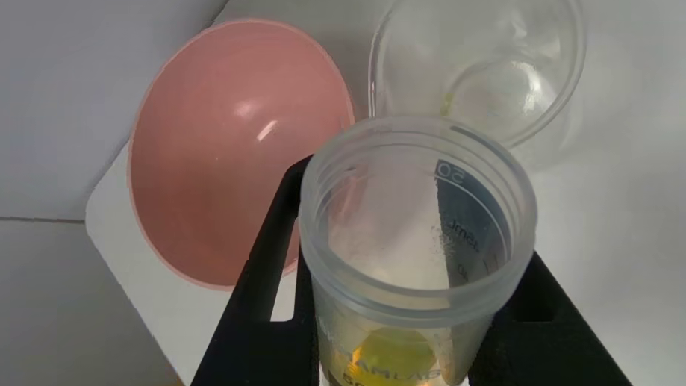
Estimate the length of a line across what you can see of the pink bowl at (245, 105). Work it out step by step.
True size ≈ 15.1 cm
Edges: (149, 243), (303, 33)
Size in the image = √((303 − 149)² + (243 − 33)²) = 260 px
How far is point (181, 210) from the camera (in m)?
0.312
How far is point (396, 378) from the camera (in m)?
0.085
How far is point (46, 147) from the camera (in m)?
0.357
